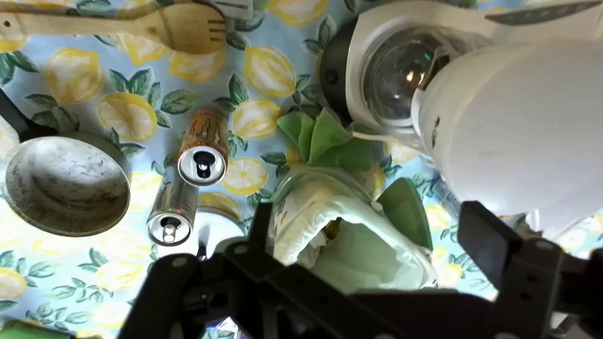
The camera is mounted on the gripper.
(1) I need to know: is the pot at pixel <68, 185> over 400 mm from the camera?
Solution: yes
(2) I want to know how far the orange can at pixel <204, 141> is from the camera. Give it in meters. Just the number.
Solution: 0.401
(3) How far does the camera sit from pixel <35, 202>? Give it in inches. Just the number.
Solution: 20.7
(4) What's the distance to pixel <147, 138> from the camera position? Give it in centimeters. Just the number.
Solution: 53.1
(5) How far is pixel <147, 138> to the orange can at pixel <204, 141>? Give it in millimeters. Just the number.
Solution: 181
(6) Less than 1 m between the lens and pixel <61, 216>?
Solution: yes
